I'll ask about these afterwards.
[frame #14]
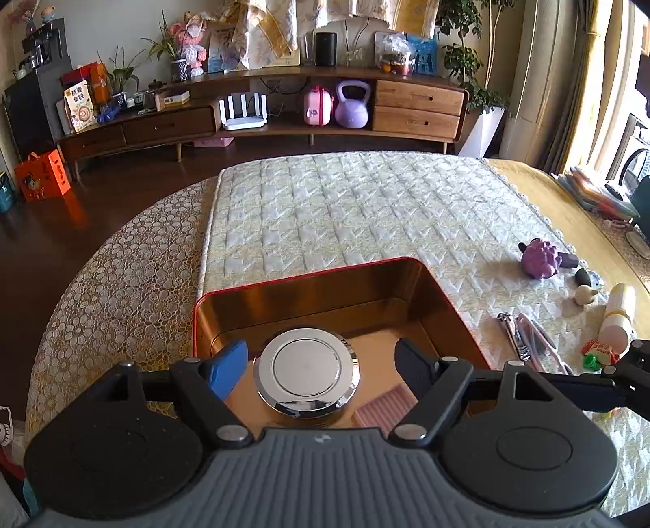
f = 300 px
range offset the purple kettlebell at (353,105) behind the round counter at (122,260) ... 1070 millimeters
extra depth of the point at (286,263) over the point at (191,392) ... 248 millimeters
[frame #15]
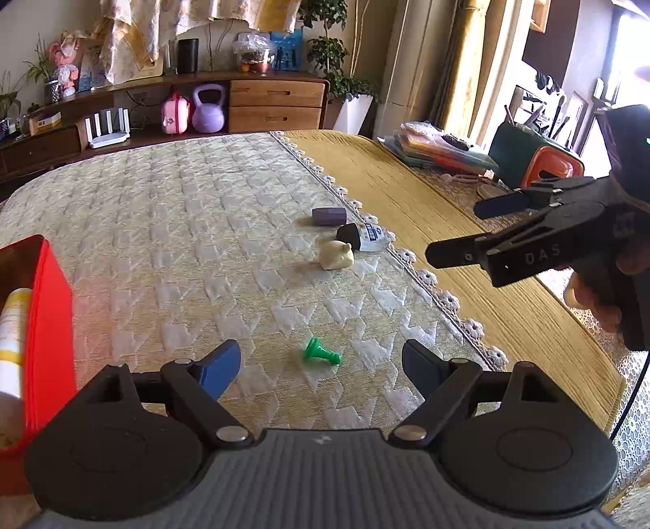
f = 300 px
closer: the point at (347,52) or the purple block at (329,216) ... the purple block at (329,216)
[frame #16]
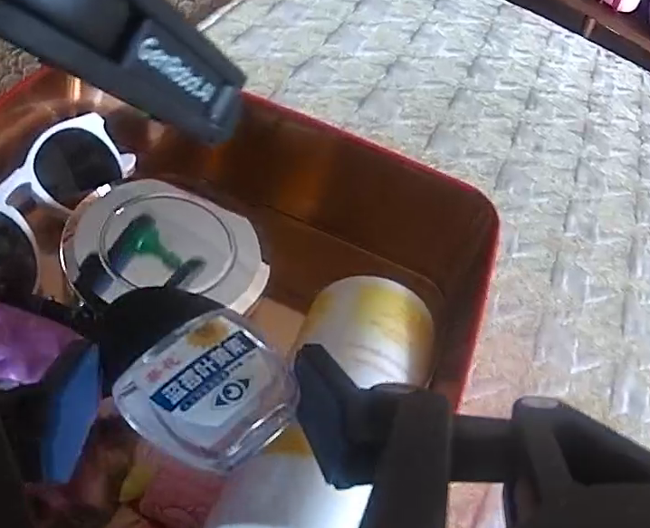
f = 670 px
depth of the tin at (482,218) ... 241 millimeters
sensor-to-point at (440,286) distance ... 270 millimeters
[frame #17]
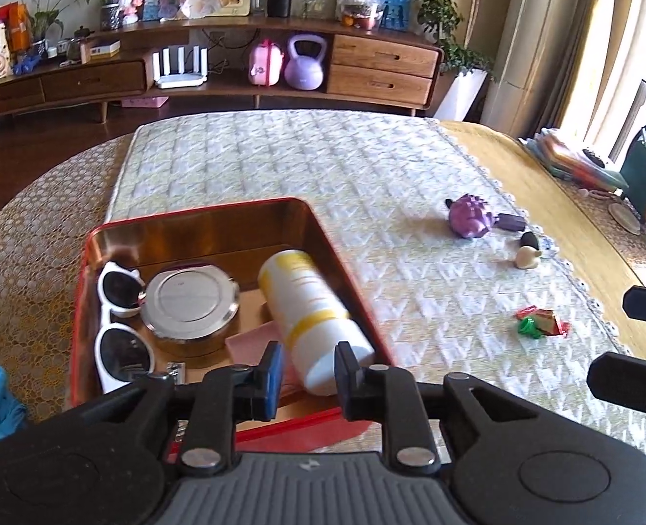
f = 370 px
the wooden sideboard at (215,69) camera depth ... 1638 millimeters
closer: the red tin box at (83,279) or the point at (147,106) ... the red tin box at (83,279)
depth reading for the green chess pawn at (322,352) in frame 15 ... 202 millimeters
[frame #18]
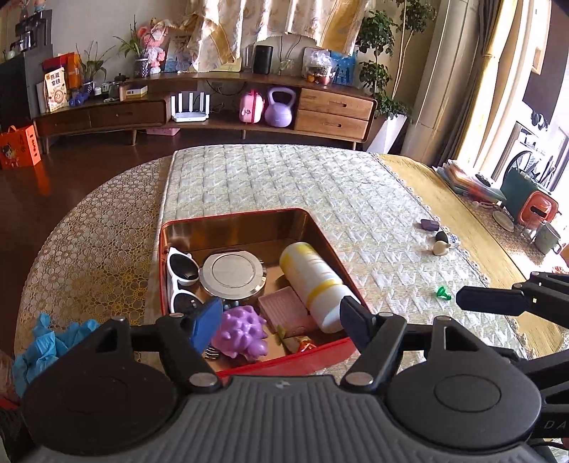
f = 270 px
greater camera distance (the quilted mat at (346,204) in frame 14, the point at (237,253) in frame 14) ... the quilted mat at (346,204) in frame 14
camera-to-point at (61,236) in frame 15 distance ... 256 millimeters
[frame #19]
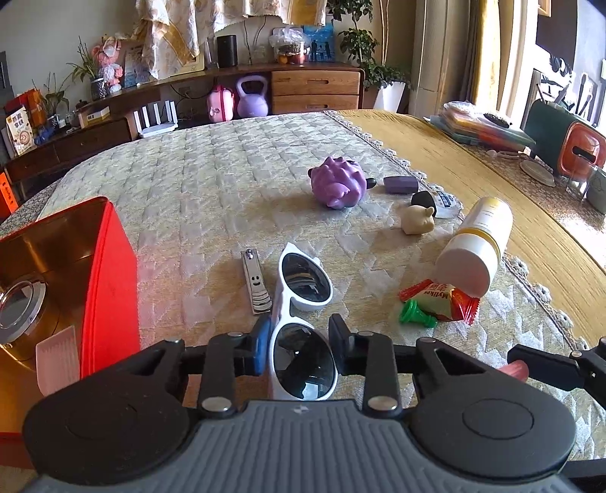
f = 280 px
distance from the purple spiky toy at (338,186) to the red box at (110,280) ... 189 millimeters
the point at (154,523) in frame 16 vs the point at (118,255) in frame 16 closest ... the point at (154,523) in frame 16
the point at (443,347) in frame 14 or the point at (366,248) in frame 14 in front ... the point at (443,347) in frame 14
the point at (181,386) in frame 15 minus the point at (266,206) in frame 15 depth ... -267 millimeters
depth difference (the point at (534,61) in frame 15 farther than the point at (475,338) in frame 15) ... 966 millimeters
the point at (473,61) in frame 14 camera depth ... 1265 millimeters
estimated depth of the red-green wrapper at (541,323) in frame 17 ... 302 millimeters
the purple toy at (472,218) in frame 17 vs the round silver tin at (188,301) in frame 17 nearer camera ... the round silver tin
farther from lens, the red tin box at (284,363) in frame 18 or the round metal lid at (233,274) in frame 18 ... the round metal lid
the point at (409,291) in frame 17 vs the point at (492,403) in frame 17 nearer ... the point at (492,403) in frame 17
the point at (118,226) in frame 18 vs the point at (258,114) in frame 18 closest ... the point at (118,226) in frame 18
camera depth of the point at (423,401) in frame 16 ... 96 millimeters
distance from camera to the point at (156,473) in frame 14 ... 43 millimeters
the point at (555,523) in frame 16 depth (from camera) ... 63 millimeters
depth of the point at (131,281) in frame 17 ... 267 millimeters
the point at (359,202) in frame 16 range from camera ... 267 millimeters
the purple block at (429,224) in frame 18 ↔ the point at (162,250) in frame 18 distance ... 452 millimeters
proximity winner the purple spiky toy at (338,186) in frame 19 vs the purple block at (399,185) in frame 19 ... the purple spiky toy
